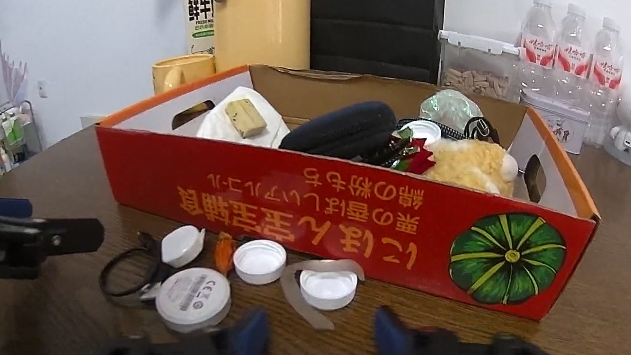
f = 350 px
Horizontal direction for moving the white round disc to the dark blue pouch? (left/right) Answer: right
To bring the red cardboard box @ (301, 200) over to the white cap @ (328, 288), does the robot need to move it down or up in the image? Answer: down
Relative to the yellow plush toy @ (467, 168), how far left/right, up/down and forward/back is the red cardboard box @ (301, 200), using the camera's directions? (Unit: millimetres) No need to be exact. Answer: left: 96, then down: 21, then back: 11
